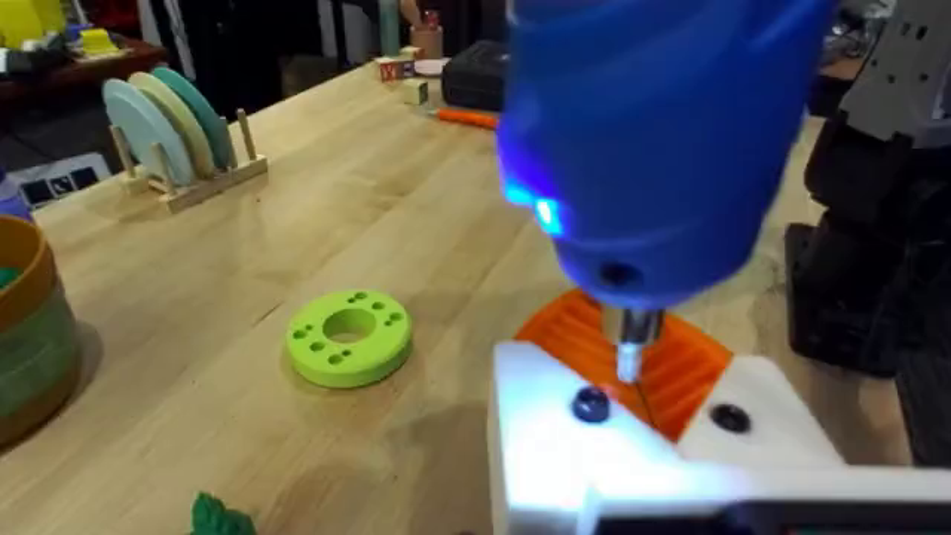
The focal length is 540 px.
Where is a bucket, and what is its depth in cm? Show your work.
Pixel: (23, 349)
Opposite edges: (41, 232), (41, 425)
Apparent size = 425 - 232 = 193 px
True size ~ 11.9 cm
Depth = focal length * true size / apparent size = 540 * 11.9 / 193 = 33.3 cm
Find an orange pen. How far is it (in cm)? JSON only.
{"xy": [468, 115], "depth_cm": 77.1}
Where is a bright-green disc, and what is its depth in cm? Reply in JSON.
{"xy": [349, 335], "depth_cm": 40.8}
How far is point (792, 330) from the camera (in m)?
0.421
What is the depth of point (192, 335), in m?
0.409
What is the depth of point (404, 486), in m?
0.312
